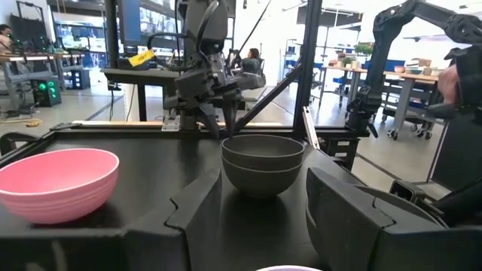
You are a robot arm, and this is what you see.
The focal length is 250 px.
Which side of the pink bowl near (57, 184) do I nudge, left or right, so it ends up farther from the middle of the image?
Answer:
Right
From the camera's own point of view, is the pink bowl near (57, 184) toward its left or right?
Answer:
Left
